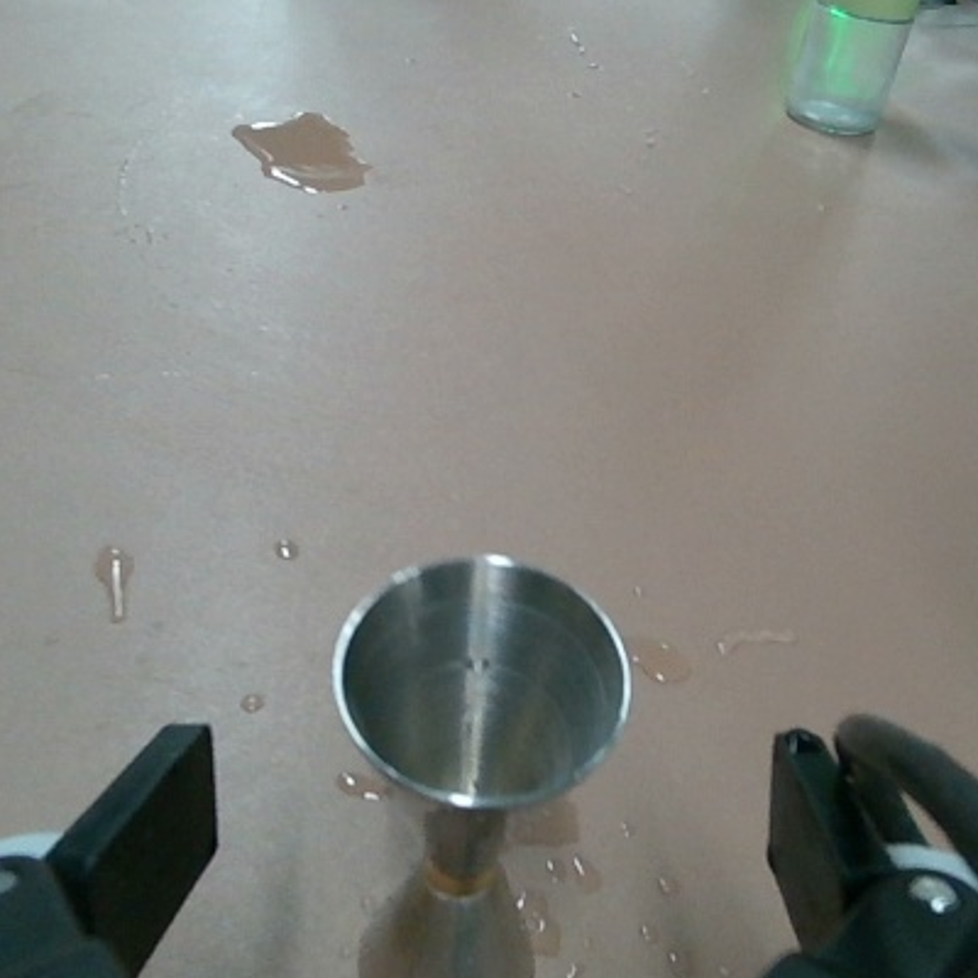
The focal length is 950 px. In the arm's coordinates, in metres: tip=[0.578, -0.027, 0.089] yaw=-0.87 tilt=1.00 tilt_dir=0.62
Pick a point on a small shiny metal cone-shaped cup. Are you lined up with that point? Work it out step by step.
Small shiny metal cone-shaped cup: pixel (482, 685)
Spot straight below the gripper: (483, 858)
Gap right in the image ~ -0.002 m
Gap up in the image ~ 0.019 m
Image right, in the arm's axes = (cos(yaw), sin(yaw)) = (cos(-0.87), sin(-0.87)) = (0.645, -0.764)
Image up, in the arm's axes = (-sin(yaw), cos(yaw)) = (0.764, 0.645)
Move = gap right * image right + gap up * image up = -0.002 * (0.645, -0.764) + 0.019 * (0.764, 0.645) = (0.013, 0.014) m
New position = tip + move = (0.578, -0.027) + (0.013, 0.014) = (0.591, -0.013) m
Length of the move = sqrt(0.013**2 + 0.014**2) = 0.019 m
Lined up (within 0.02 m)? 0.019 < 0.02, so yes
